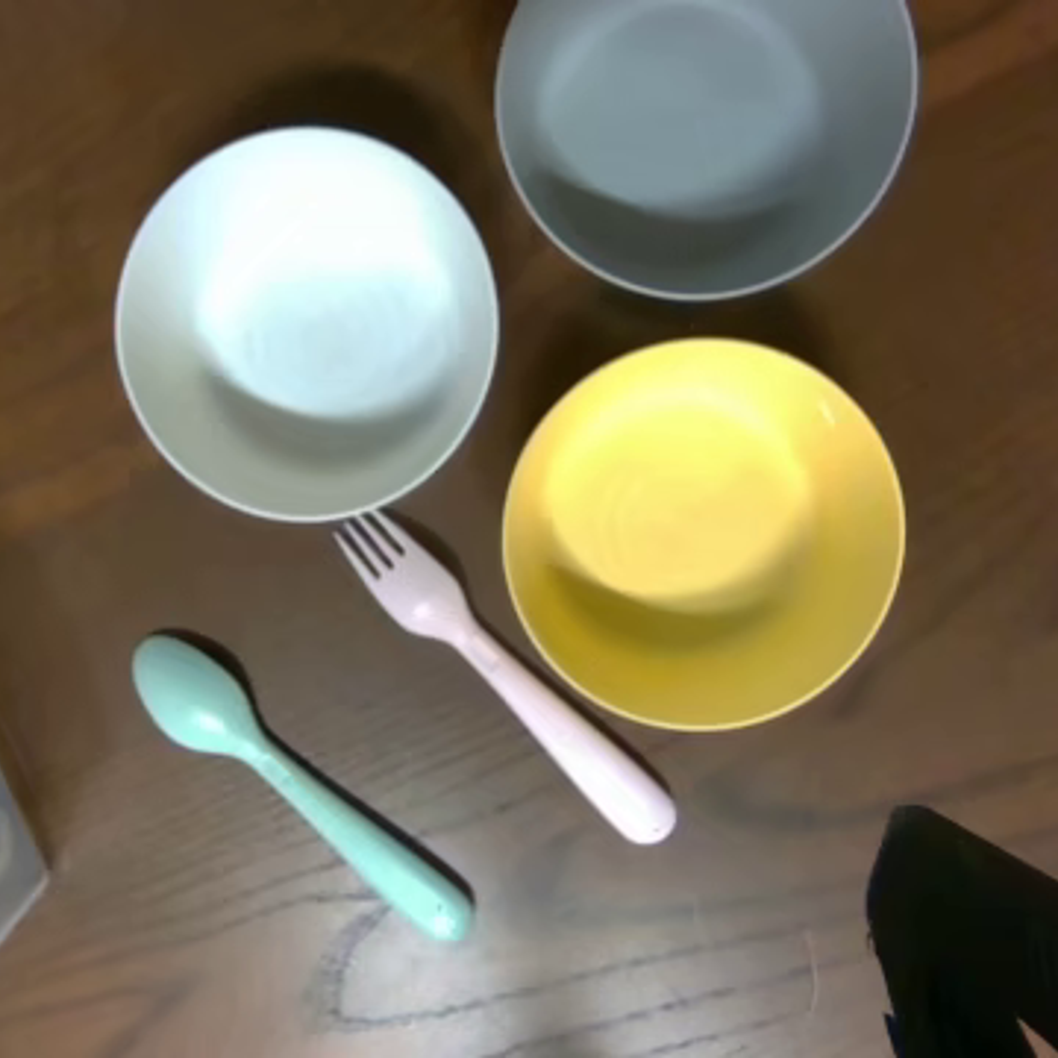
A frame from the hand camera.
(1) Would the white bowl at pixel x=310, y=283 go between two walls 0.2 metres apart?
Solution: yes
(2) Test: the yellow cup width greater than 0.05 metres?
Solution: yes
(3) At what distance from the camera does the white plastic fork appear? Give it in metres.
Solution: around 0.34 metres
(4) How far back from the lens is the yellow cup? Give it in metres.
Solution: around 0.33 metres
